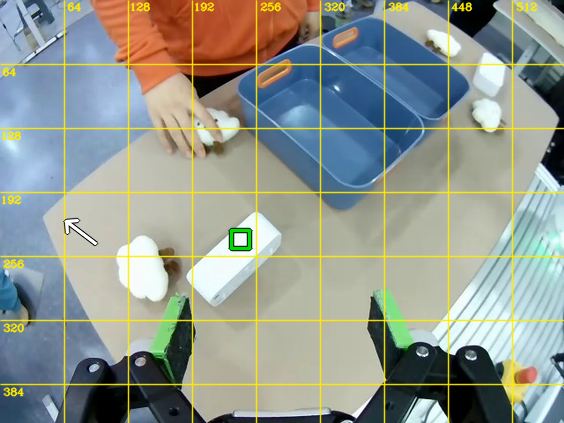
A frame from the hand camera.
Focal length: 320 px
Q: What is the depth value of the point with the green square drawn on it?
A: 16.4 in
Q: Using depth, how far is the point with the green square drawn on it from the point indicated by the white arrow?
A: 13.7 in
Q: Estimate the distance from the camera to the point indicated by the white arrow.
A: 19.4 in
